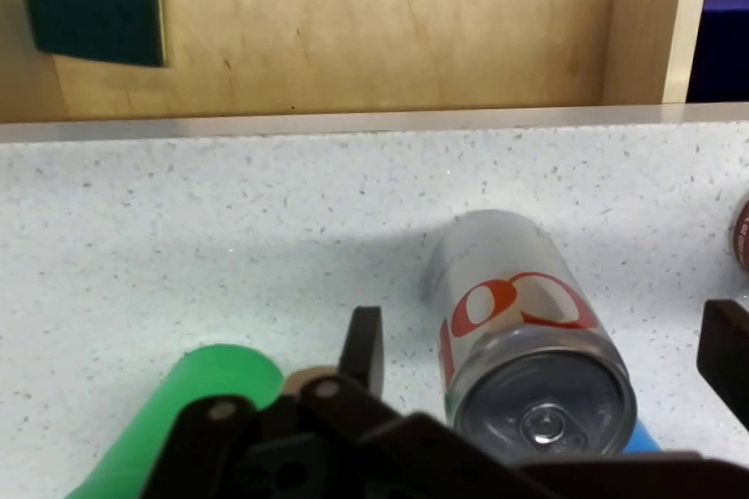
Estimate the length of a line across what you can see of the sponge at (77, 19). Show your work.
Physical span ≈ 7.3 cm
Endpoints: (29, 19), (161, 19)
Span in the image = 161 - 29 = 132 px
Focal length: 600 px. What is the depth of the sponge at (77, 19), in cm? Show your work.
Depth = focal length * physical span / span in the image = 600 * 7.3 / 132 = 33.2 cm
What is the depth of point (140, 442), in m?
0.214
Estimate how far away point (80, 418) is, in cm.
29.1
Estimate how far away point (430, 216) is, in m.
0.257
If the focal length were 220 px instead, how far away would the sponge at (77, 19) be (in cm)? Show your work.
Depth = focal length * physical span / span in the image = 220 * 7.3 / 132 = 12.2 cm
